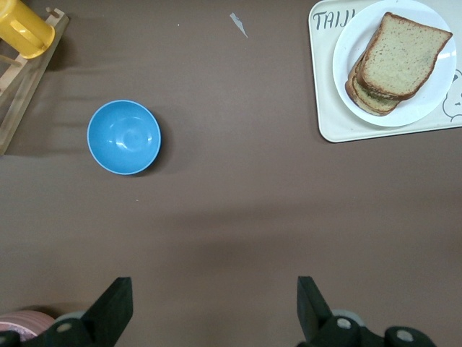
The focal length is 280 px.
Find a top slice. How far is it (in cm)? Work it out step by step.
Position in the image: (403, 50)
Edges: (381, 96), (419, 23)
Span in pixels = √((419 − 381)² + (96 − 23)²) = 82 px
True span ≈ 14.2 cm
Depth = focal length × true span / span in pixels = 280 × 14.2 / 82 = 48.5 cm
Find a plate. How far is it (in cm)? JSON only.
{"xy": [356, 34], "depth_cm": 53.3}
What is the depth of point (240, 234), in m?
0.570
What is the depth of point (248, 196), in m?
0.563
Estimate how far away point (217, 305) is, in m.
0.585
